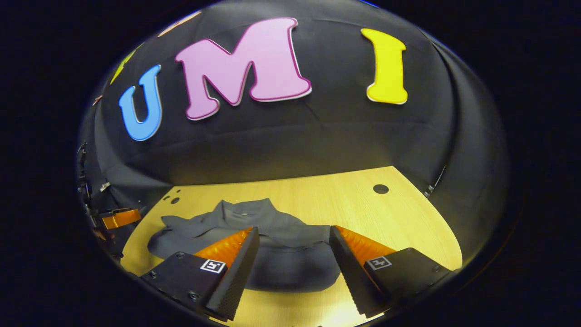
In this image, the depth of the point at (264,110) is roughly 35.2 centimeters.
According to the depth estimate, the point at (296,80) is 29.5 centimeters from the camera.
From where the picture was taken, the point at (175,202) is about 49.6 centimeters away.
